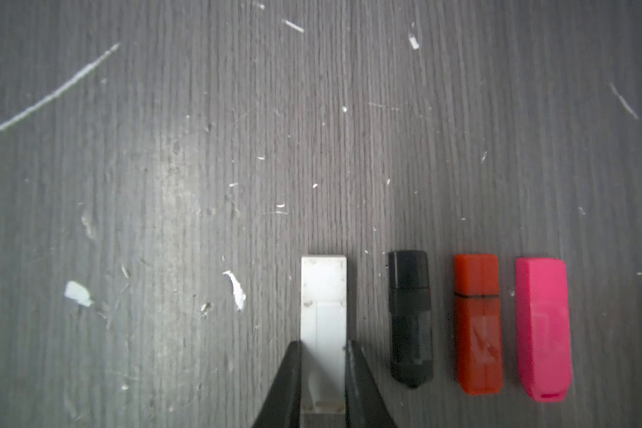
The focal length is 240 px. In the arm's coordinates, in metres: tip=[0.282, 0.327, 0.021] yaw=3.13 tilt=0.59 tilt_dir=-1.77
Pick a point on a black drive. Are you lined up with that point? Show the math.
Black drive: at (409, 319)
Where the gripper would land: (327, 352)
Offset right in the picture: about 0.034 m
Offset up in the picture: about 0.011 m
Picture right, in the arm's axes = (cos(yaw), sin(yaw)) = (cos(3.13), sin(3.13)) = (-1.000, 0.012)
Picture up, in the arm's axes = (-sin(yaw), cos(yaw)) = (-0.012, -1.000)
Move = offset right * picture right + offset up * picture up = 0.034 * (-1.000, 0.012) + 0.011 * (-0.012, -1.000) = (-0.034, -0.011) m
Goal = tip + move = (0.282, 0.327) + (-0.034, -0.011) = (0.248, 0.316) m
Length of the move = sqrt((-0.034)^2 + (-0.011)^2) = 0.036 m
Lined up (within 0.02 m)? 0.036 >= 0.02, so no
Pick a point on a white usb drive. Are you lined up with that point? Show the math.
White usb drive: at (324, 296)
Where the gripper would land: (327, 352)
Offset right in the picture: about -0.002 m
Offset up in the picture: about 0.021 m
Picture right, in the arm's axes = (cos(yaw), sin(yaw)) = (cos(3.13), sin(3.13)) = (-1.000, 0.012)
Picture up, in the arm's axes = (-sin(yaw), cos(yaw)) = (-0.012, -1.000)
Move = offset right * picture right + offset up * picture up = -0.002 * (-1.000, 0.012) + 0.021 * (-0.012, -1.000) = (0.002, -0.021) m
Goal = tip + move = (0.282, 0.327) + (0.002, -0.021) = (0.284, 0.306) m
Length of the move = sqrt(0.002^2 + (-0.021)^2) = 0.021 m
Lined up (within 0.02 m)? 0.021 >= 0.02, so no
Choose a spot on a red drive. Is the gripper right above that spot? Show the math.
Red drive: at (478, 322)
Where the gripper would land: (327, 352)
Offset right in the picture: about 0.065 m
Offset up in the picture: about 0.010 m
Picture right, in the arm's axes = (cos(yaw), sin(yaw)) = (cos(3.13), sin(3.13)) = (-1.000, 0.012)
Picture up, in the arm's axes = (-sin(yaw), cos(yaw)) = (-0.012, -1.000)
Move = offset right * picture right + offset up * picture up = 0.065 * (-1.000, 0.012) + 0.010 * (-0.012, -1.000) = (-0.065, -0.009) m
Goal = tip + move = (0.282, 0.327) + (-0.065, -0.009) = (0.217, 0.318) m
Length of the move = sqrt((-0.065)^2 + (-0.009)^2) = 0.066 m
Lined up (within 0.02 m)? 0.066 >= 0.02, so no
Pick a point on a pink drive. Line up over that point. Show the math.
Pink drive: at (542, 326)
Where the gripper would land: (327, 352)
Offset right in the picture: about 0.095 m
Offset up in the picture: about 0.008 m
Picture right, in the arm's axes = (cos(yaw), sin(yaw)) = (cos(3.13), sin(3.13)) = (-1.000, 0.012)
Picture up, in the arm's axes = (-sin(yaw), cos(yaw)) = (-0.012, -1.000)
Move = offset right * picture right + offset up * picture up = 0.095 * (-1.000, 0.012) + 0.008 * (-0.012, -1.000) = (-0.095, -0.007) m
Goal = tip + move = (0.282, 0.327) + (-0.095, -0.007) = (0.187, 0.320) m
Length of the move = sqrt((-0.095)^2 + (-0.007)^2) = 0.095 m
Lined up already (within 0.02 m)? 0.095 >= 0.02, so no
